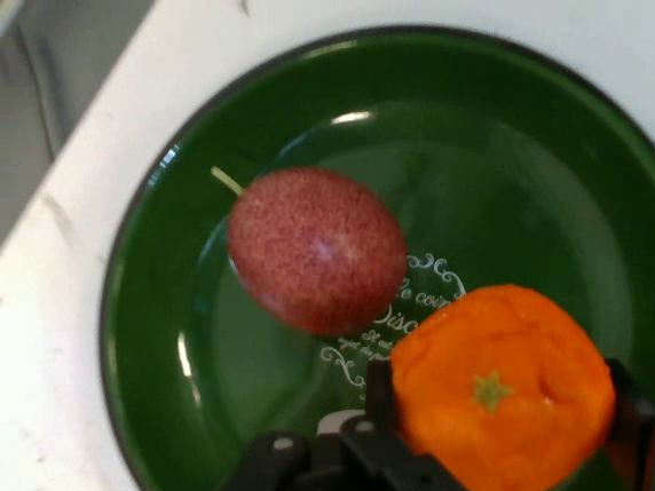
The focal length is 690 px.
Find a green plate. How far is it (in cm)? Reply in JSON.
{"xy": [550, 172], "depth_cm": 27.0}
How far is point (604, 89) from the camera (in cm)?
28.1
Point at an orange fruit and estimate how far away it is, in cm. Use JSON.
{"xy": [504, 390], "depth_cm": 15.6}
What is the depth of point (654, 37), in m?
0.282
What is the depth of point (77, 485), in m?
0.289
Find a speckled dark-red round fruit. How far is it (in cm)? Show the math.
Pixel: (315, 245)
Edge pixels: (241, 193), (390, 303)
Span in pixels = √((390 - 241)² + (303 - 193)²) = 185 px
Real span ≈ 6.4 cm
Depth = focal length · real span / span in pixels = 690 · 6.4 / 185 = 23.9 cm
